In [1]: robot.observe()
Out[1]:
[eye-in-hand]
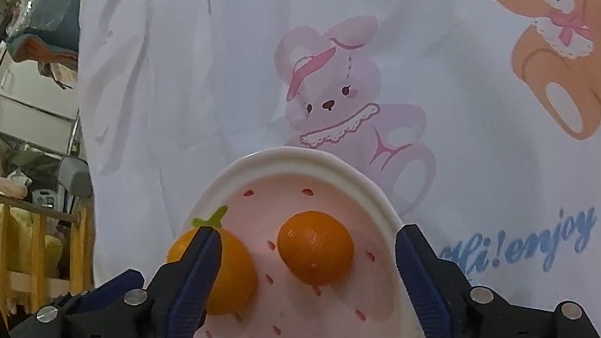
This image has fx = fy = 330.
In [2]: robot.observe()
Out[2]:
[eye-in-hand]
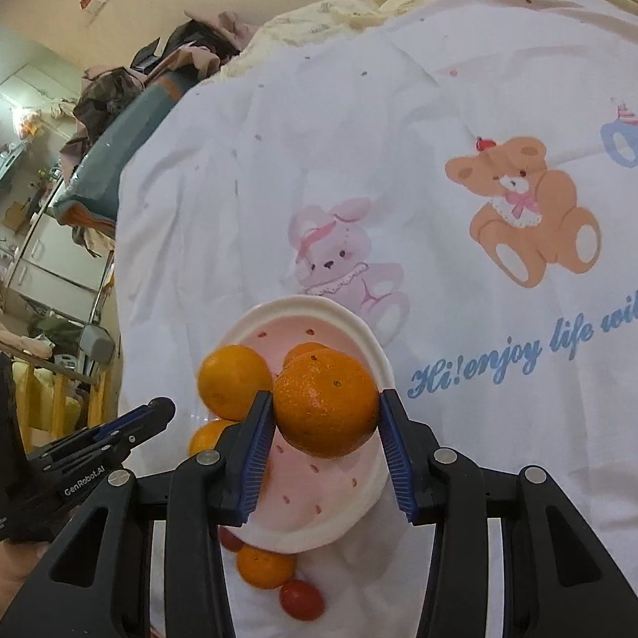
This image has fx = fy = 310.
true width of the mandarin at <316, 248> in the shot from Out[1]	3.9 centimetres
